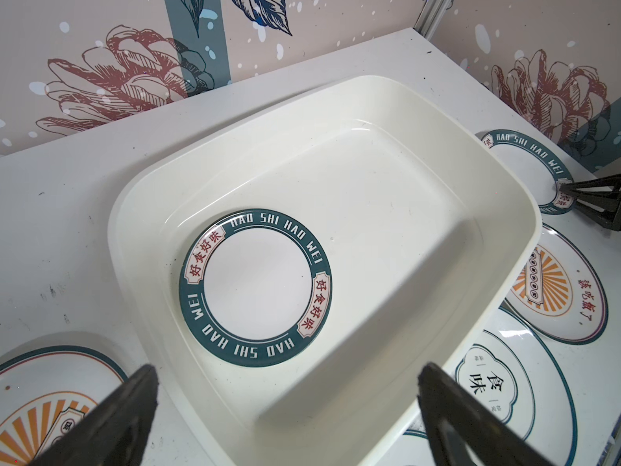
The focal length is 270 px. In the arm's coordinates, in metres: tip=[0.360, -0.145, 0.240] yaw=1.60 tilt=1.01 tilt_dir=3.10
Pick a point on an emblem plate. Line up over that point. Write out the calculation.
Emblem plate: pixel (492, 386)
Going straight down, the gripper lands at: (260, 389)
Gap right in the image ≈ 0.277 m
Gap up in the image ≈ 0.000 m
Image right, in the arm's axes = (cos(yaw), sin(yaw)) = (cos(1.60), sin(1.60)) = (-0.029, 1.000)
Image up, in the arm's axes = (-sin(yaw), cos(yaw)) = (-1.000, -0.029)
Move = gap right * image right + gap up * image up = 0.277 * (-0.029, 1.000) + 0.000 * (-1.000, -0.029) = (-0.008, 0.277) m
Target = tip + move = (0.360, -0.145) + (-0.008, 0.277) = (0.352, 0.132) m
Length of the move = sqrt((-0.008)^2 + 0.277^2) = 0.277 m
Lined up to begin with (within 0.02 m)? 0.277 >= 0.02, so no
